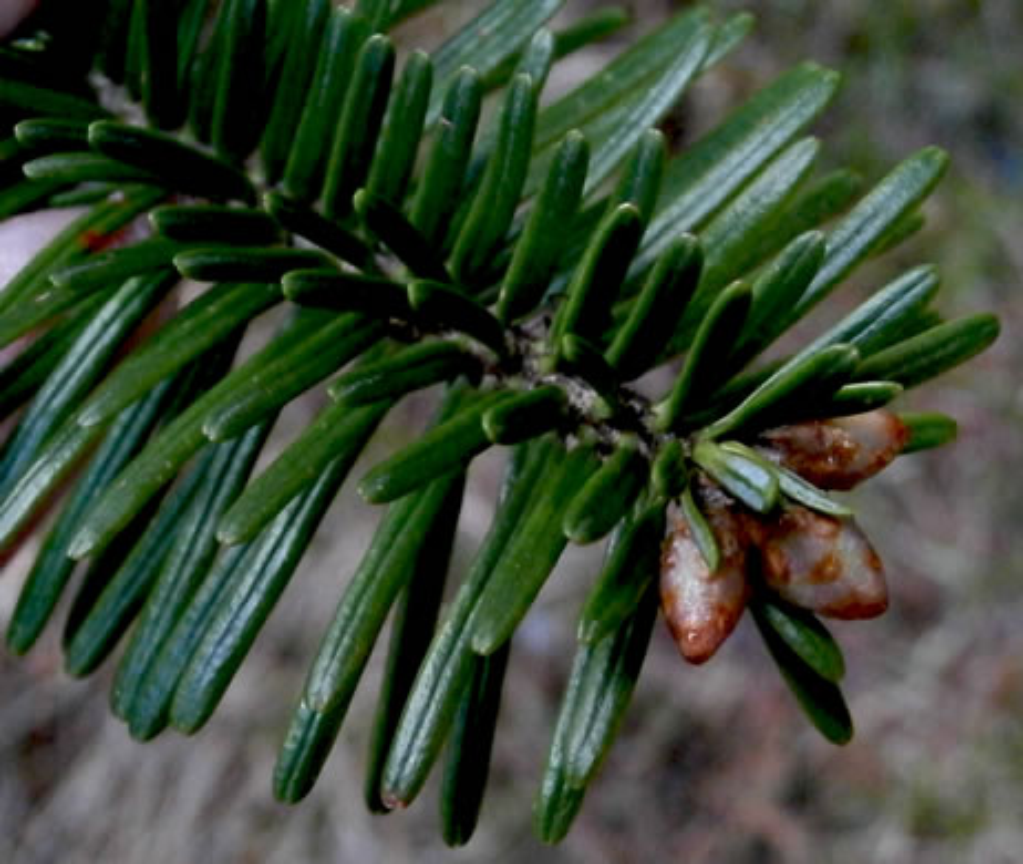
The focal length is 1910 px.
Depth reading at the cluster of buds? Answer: Around 9.9 cm.
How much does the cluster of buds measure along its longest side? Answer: 1.6 cm or so.
